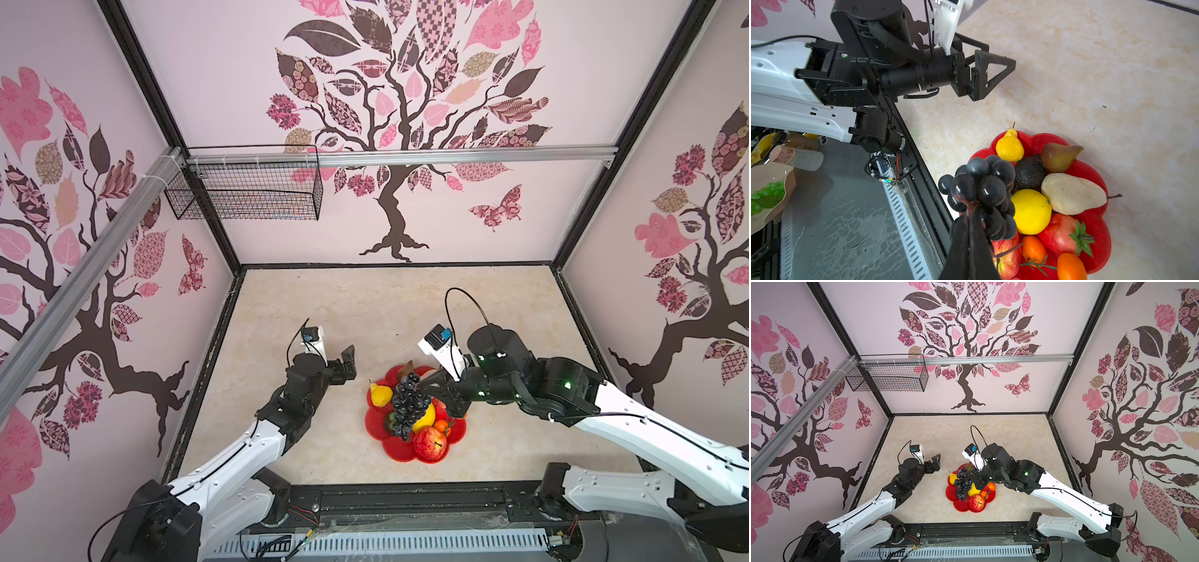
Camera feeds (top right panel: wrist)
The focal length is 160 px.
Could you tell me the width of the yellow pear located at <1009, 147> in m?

Looks like 0.050 m.

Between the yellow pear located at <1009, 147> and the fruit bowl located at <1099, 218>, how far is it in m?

It's about 0.173 m.

